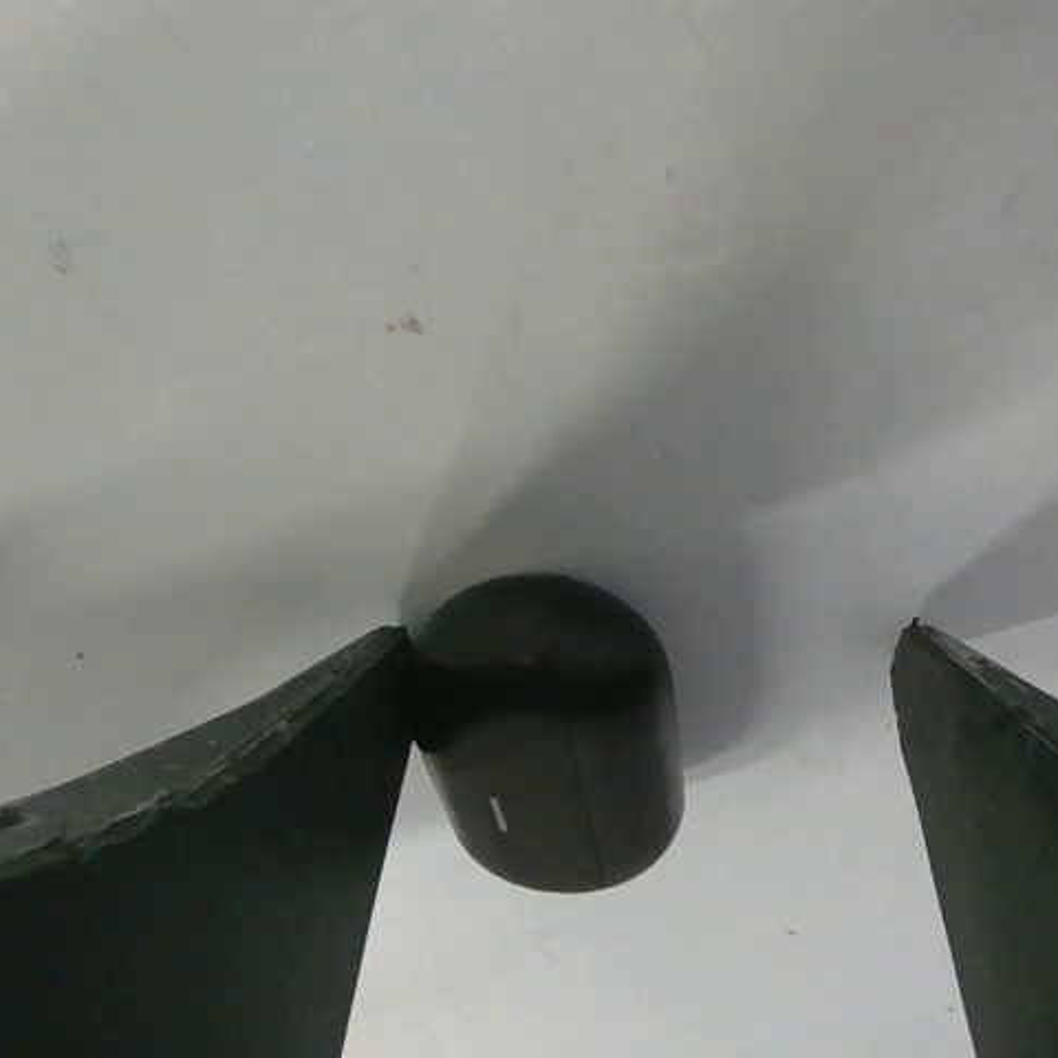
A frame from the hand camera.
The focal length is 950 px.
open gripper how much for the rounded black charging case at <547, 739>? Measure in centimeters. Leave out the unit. 4.0
